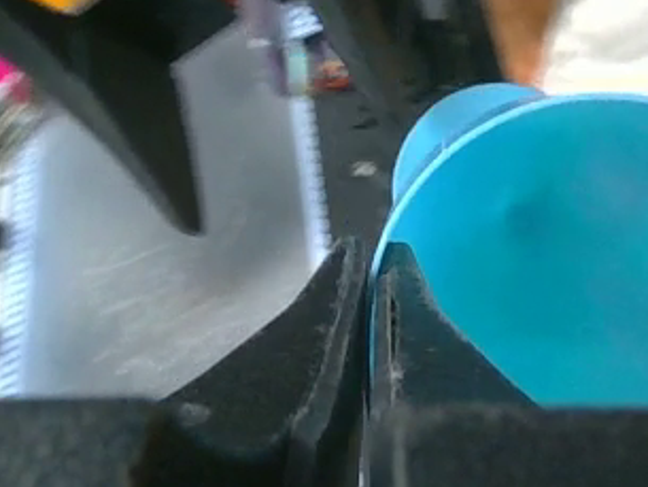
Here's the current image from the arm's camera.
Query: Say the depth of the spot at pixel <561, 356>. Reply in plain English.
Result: The estimated depth of the spot at pixel <561, 356> from the camera is 17.8 cm.
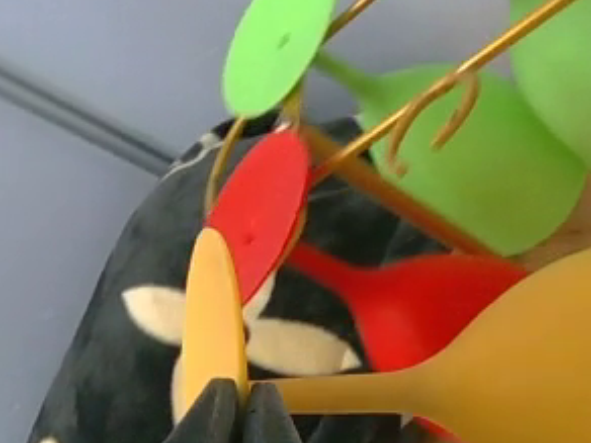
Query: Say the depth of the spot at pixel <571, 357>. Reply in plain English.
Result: The estimated depth of the spot at pixel <571, 357> from the camera is 14.5 cm.
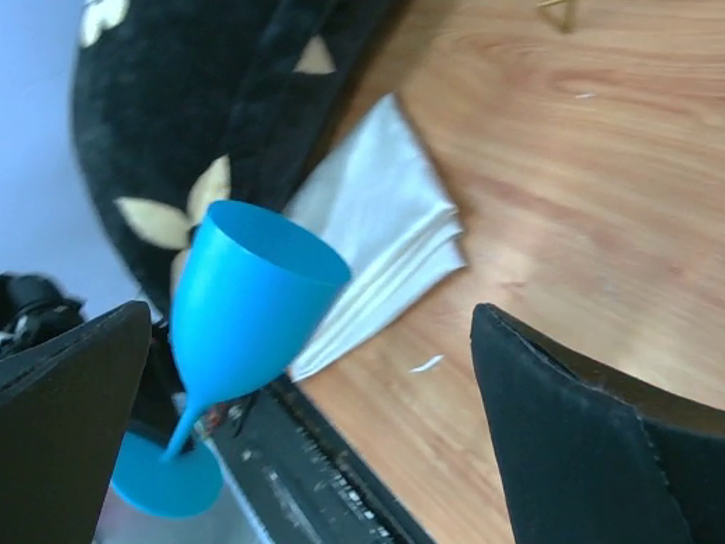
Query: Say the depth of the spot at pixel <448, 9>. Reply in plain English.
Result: The estimated depth of the spot at pixel <448, 9> from the camera is 50.7 cm.
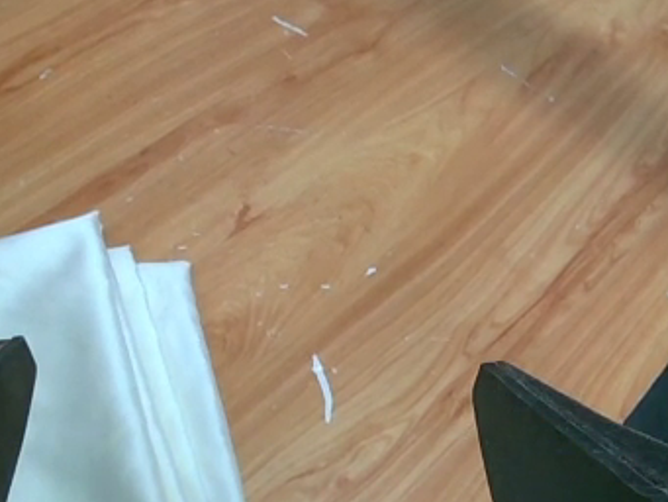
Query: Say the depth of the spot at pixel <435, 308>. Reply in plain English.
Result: The estimated depth of the spot at pixel <435, 308> from the camera is 39.0 cm.
